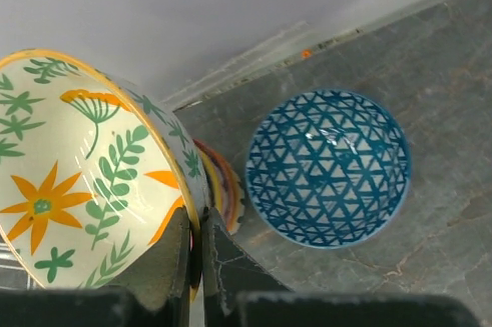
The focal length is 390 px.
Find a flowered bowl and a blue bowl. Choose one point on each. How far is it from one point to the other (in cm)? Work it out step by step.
Flowered bowl: pixel (87, 167), depth: about 20.3 cm
Blue bowl: pixel (330, 164), depth: about 32.5 cm
Gap across the image: about 16.6 cm
Depth gap = 32.5 - 20.3 = 12.2 cm
Total distance = sqrt(gap across the image^2 + depth gap^2) = sqrt(16.6^2 + 12.2^2) = 20.6 cm
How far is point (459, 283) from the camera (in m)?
0.310
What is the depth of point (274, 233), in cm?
38.3
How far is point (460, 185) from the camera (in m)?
0.319
